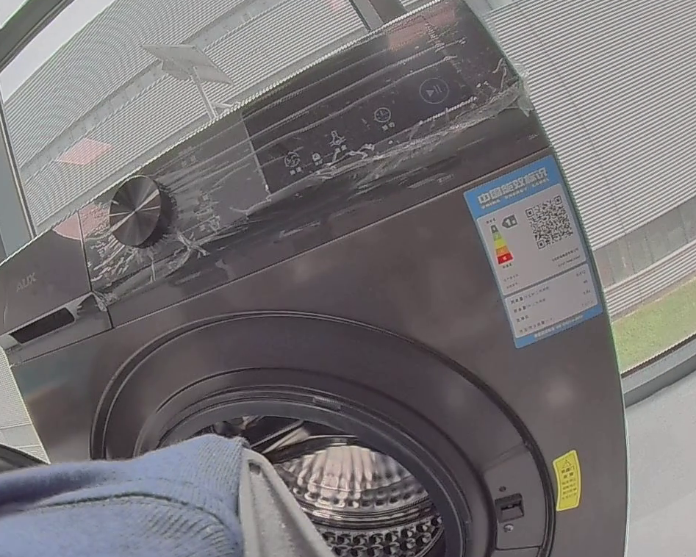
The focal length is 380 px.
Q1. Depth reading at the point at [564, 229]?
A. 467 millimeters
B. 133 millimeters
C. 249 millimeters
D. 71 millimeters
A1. C. 249 millimeters

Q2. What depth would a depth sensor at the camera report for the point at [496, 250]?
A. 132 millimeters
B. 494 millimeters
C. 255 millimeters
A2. C. 255 millimeters

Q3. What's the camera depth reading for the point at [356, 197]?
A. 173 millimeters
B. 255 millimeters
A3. B. 255 millimeters

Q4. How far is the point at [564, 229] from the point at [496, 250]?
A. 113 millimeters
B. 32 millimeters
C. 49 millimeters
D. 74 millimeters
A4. C. 49 millimeters

